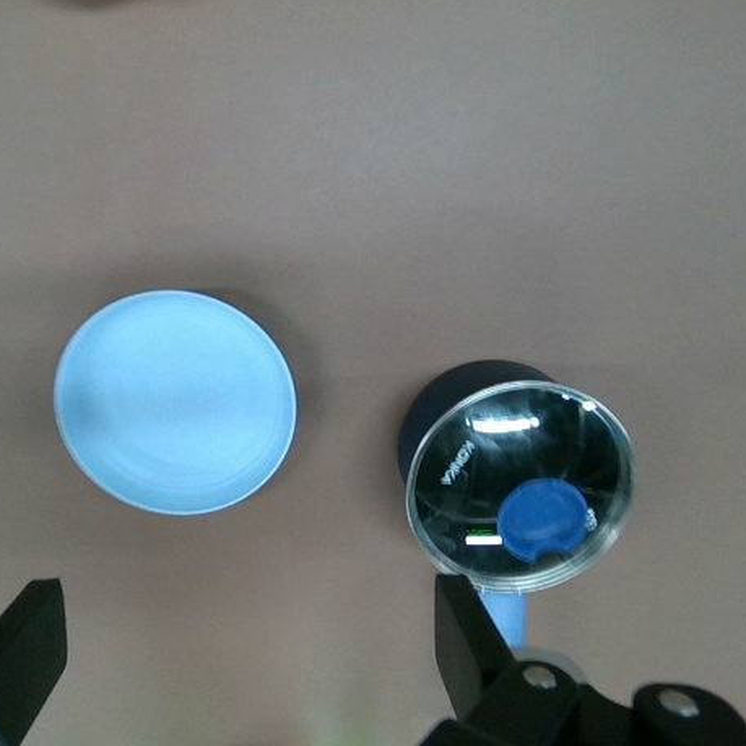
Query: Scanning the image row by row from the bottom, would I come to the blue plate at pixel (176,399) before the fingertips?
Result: no
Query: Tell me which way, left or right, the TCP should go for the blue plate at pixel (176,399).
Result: left
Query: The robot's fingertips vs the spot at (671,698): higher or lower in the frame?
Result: higher
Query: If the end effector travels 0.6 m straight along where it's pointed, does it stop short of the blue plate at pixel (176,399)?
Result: no
